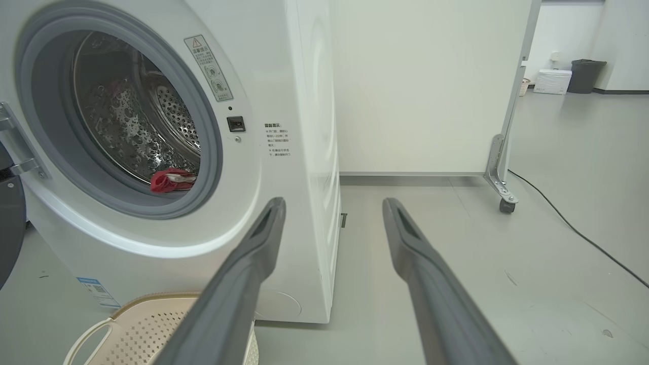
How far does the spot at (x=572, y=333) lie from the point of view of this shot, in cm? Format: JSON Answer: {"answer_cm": 47.6}
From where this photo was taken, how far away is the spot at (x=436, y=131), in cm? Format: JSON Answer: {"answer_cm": 87.1}
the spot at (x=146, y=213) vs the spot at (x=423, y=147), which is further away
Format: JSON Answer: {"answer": "spot at (x=423, y=147)"}
